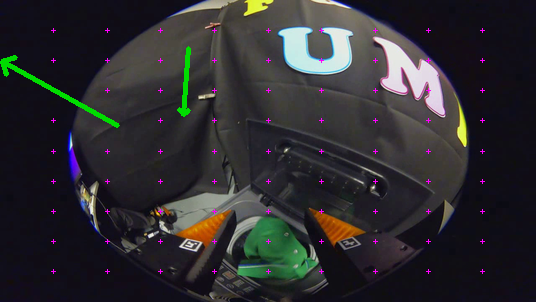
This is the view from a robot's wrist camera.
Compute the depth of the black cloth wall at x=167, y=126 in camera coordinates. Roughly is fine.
About 25 inches.
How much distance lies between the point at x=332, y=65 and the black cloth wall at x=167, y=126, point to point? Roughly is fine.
About 36 inches.
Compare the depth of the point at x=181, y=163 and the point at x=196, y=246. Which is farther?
The point at x=181, y=163.
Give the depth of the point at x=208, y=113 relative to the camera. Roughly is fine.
About 31 inches.
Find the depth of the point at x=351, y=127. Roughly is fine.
About 18 inches.
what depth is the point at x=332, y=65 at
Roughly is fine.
About 14 inches.
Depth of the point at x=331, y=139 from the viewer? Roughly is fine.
About 21 inches.
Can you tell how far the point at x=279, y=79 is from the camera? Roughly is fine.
About 20 inches.
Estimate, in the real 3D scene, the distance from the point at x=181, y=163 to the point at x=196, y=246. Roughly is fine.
About 38 inches.
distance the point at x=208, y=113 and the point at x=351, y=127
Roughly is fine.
About 32 inches.
